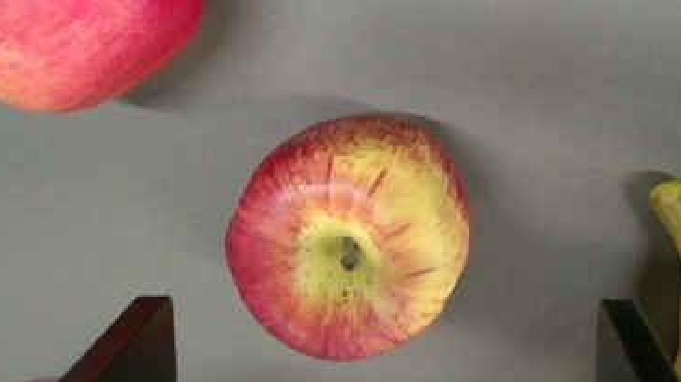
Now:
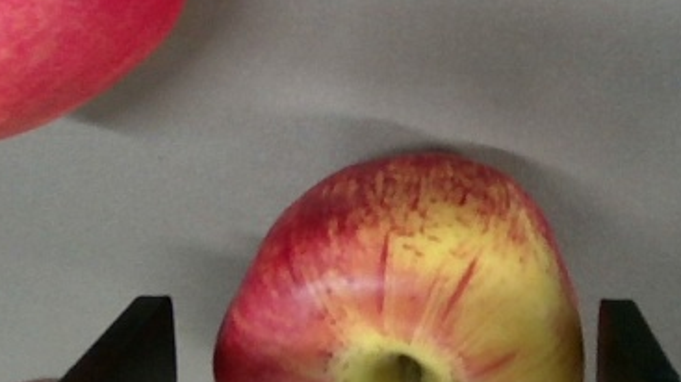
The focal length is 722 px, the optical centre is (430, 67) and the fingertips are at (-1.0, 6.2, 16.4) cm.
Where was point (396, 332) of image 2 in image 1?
[337, 214]
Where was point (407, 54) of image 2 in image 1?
[356, 51]
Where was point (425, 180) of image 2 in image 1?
[361, 127]
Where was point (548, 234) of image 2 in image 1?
[448, 166]
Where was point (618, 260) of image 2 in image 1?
[513, 194]
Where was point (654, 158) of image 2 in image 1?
[532, 120]
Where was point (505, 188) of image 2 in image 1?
[415, 133]
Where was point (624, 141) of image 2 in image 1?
[510, 109]
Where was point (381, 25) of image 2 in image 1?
[338, 30]
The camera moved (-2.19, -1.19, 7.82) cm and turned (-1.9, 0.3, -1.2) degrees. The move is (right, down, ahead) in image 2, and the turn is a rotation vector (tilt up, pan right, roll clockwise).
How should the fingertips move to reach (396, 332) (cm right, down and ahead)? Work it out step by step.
Same point in image 1: (337, 214)
Lens distortion: small
Without the rotation = (337, 214) rotated by (1.9, -0.3, 1.2) degrees = (331, 187)
Parallax in y = 187 − 332 = -145 px
Pixels from centre = 187 − 67 = 120 px
Depth = (focal length × move down − pixels from centre × move ahead) / parallax = (722 × (-1.19) − 120 × 7.82) / (-145) = (-859.18 − 938.4) / (-145) = -1797.58 / (-145) = 12.4 cm
Right of the camera = (x − centre x) × depth / focal length = (396 − 430) × 12.4 / 722 = -0.6 cm
Down from the camera = (y − centre y) × depth / focal length = (332 − 67) × 12.4 / 722 = 4.6 cm
From the fingertips = (right, down, depth) − fingertips = (-0.6, 4.6, 12.4) − (-1.0, 6.2, 16.4) = (0.4, -1.6, -4.0) cm
Between the fingers? no
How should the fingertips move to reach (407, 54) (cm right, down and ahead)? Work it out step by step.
Same point in image 1: (356, 51)
Lens distortion: small
Without the rotation = (356, 51) rotated by (1.9, -0.3, 1.2) degrees = (353, 25)
Parallax in x = 353 − 407 = -54 px
Pixels from centre = 353 − 430 = -77 px
Depth = (focal length × move right − pixels from centre × move ahead) / parallax = (722 × (-2.19) − (-77) × 7.82) / (-54) = (-1581.18 − (-602.14)) / (-54) = -979.04 / (-54) = 18.1 cm
Right of the camera = (x − centre x) × depth / focal length = (407 − 430) × 18.1 / 722 = -0.6 cm
Down from the camera = (y − centre y) × depth / focal length = (54 − 67) × 18.1 / 722 = -0.3 cm
From the fingertips = (right, down, depth) − fingertips = (-0.6, -0.3, 18.1) − (-1.0, 6.2, 16.4) = (0.4, -6.5, 1.7) cm
Between the fingers? no
